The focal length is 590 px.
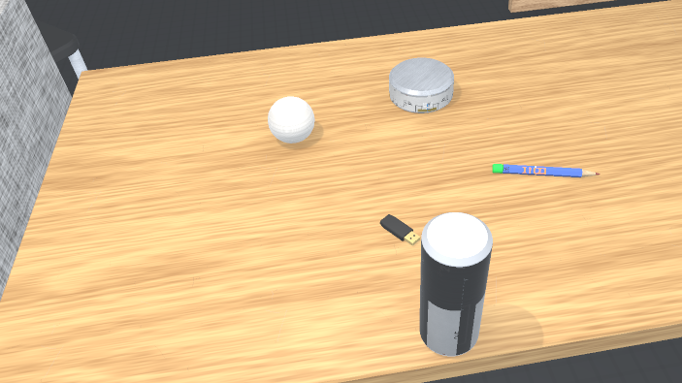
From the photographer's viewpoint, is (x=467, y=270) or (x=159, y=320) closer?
(x=467, y=270)

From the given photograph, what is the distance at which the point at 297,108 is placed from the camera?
69.7 centimetres

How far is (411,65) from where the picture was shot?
2.543 feet

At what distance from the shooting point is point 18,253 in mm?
641

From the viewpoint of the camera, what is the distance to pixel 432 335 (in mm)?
496

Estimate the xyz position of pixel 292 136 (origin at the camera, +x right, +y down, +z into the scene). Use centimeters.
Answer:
(-5.7, -6.6, 70.4)

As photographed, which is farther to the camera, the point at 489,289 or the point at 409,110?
the point at 409,110

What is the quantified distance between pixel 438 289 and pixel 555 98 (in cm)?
42.4

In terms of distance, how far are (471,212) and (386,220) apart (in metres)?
0.09

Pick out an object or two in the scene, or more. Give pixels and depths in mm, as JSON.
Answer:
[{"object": "can", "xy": [453, 281], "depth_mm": 432}, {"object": "plug", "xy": [400, 229], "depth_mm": 610}, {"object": "ball", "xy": [291, 119], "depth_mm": 694}]

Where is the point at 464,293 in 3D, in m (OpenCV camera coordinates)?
(0.093, 0.077, 0.442)

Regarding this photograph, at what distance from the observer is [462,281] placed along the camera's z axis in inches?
16.98

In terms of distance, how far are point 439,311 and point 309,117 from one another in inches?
12.76

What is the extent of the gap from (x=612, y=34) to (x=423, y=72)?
0.32 metres

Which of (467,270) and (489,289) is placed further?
(489,289)

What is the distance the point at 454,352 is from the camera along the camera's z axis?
50.2 centimetres

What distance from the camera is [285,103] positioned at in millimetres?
700

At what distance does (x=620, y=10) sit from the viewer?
90.6 centimetres
